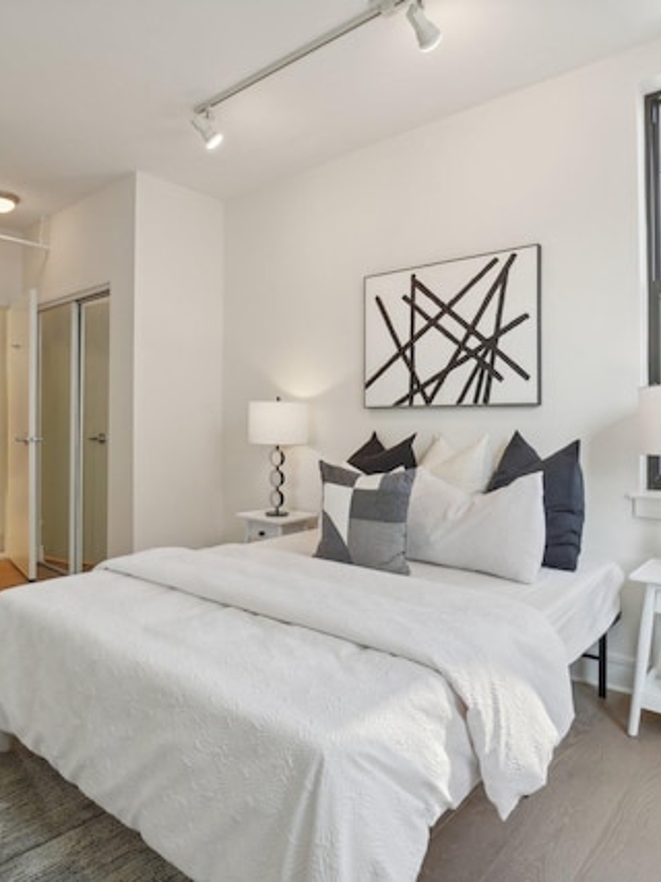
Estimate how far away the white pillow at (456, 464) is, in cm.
283.0
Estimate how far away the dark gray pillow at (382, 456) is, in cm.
316.8
